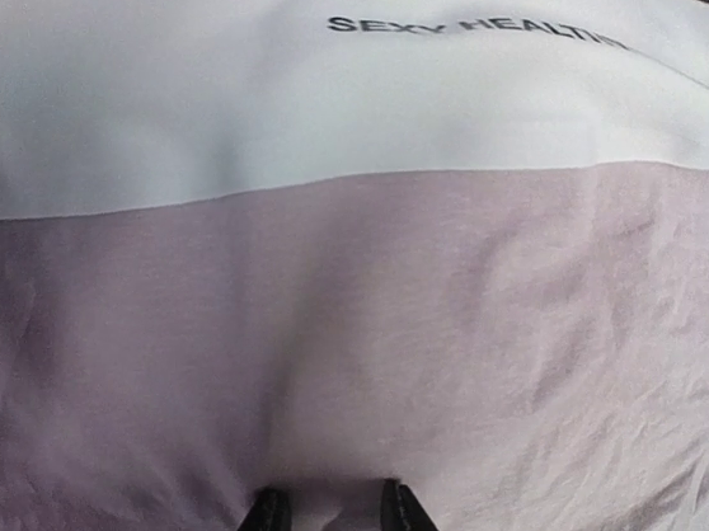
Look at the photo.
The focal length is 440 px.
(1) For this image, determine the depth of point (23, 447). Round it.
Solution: I'd estimate 0.08 m.
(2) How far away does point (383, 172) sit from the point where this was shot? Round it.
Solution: I'd say 0.08 m.
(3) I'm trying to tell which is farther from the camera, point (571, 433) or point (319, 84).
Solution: I think point (571, 433).
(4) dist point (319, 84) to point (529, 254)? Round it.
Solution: Somewhere around 0.06 m.
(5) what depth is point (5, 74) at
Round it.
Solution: About 0.07 m.
